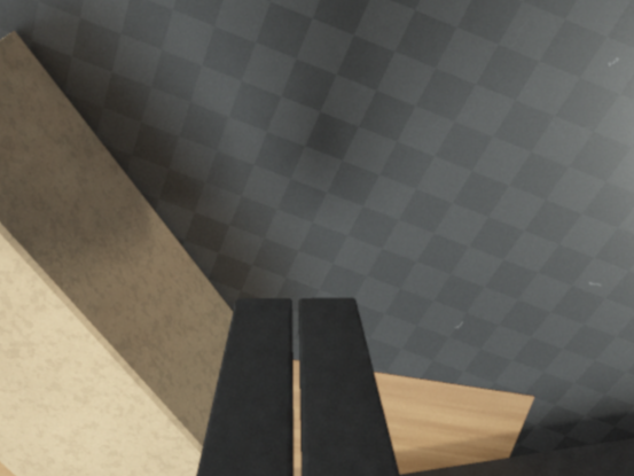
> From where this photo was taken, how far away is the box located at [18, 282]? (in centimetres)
11.2 cm
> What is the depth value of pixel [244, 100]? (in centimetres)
13.5 cm
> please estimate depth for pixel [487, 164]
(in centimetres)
13.9 cm
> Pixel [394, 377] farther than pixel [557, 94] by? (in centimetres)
4.2 cm
